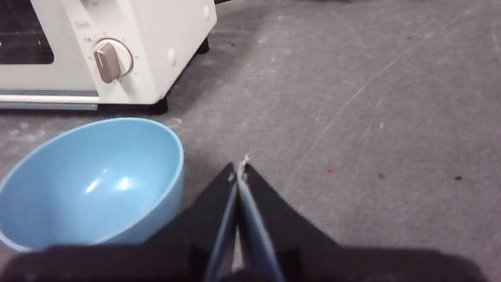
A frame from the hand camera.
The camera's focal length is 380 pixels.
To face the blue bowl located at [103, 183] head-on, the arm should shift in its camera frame down.
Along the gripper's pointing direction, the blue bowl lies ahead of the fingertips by 5.7 inches.
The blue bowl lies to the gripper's left.
